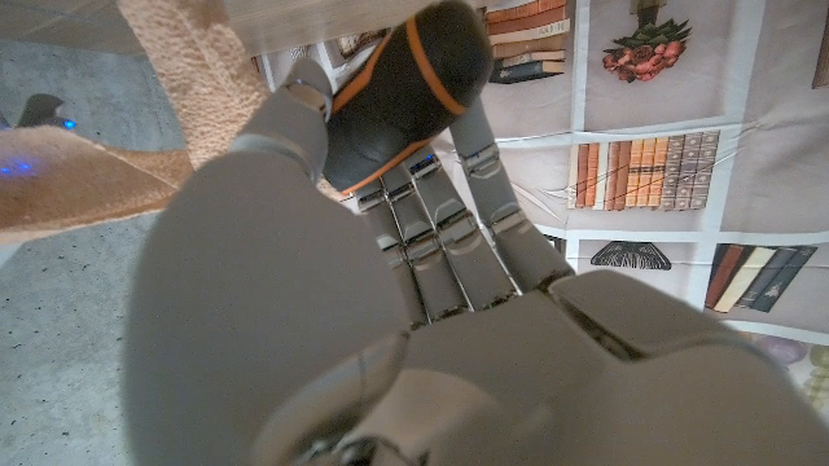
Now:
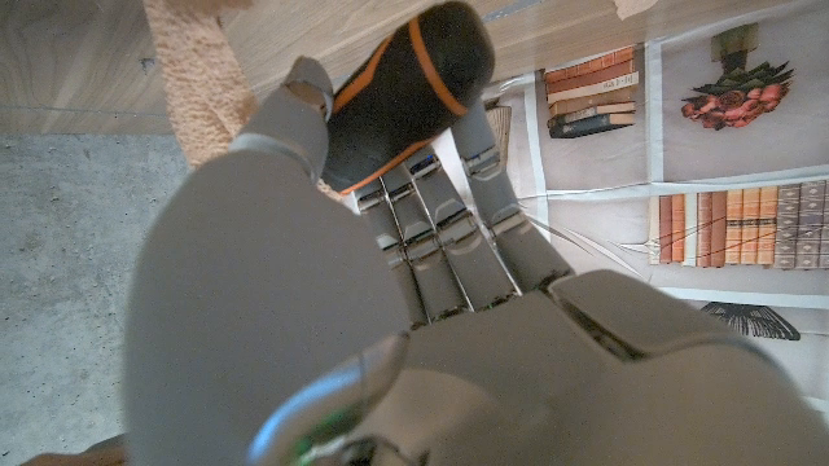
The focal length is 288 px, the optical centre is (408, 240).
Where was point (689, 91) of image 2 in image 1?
[610, 42]
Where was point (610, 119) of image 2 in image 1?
[543, 67]
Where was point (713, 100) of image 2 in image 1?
[628, 53]
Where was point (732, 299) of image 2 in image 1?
[627, 238]
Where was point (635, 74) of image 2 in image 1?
[566, 21]
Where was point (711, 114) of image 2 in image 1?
[626, 67]
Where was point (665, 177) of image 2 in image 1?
[585, 127]
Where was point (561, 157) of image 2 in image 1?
[498, 103]
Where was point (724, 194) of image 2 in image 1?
[629, 144]
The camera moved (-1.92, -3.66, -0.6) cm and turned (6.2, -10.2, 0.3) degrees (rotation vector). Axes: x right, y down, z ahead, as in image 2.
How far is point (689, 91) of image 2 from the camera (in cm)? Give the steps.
Match in image 1: (610, 42)
Lens distortion: small, but non-square pixels can throw off triangulation
Depth by eye ≈ 40.2 cm
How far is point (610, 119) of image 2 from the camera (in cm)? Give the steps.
Match in image 1: (543, 67)
Lens distortion: small, but non-square pixels can throw off triangulation
Depth by eye ≈ 45.8 cm
